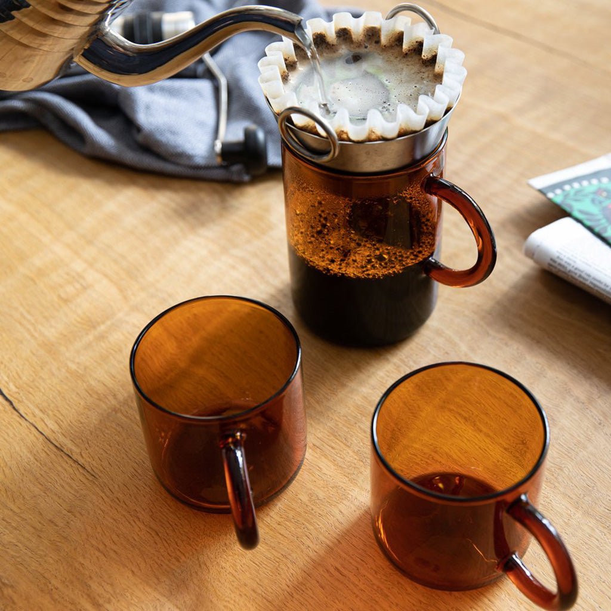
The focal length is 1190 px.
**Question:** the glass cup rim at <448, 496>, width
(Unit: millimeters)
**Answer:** Looks like 82 mm.

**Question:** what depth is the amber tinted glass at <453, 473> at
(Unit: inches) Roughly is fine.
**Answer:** Roughly 25 in from the viewpoint.

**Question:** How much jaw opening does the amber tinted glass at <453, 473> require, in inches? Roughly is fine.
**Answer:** roughly 3 in

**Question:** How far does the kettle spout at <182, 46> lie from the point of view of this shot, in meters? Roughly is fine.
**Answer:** About 0.63 m.

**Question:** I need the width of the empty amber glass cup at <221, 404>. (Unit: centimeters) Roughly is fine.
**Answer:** I'd estimate 9 cm.

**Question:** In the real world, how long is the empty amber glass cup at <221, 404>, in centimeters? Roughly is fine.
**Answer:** Estimated 14 cm.

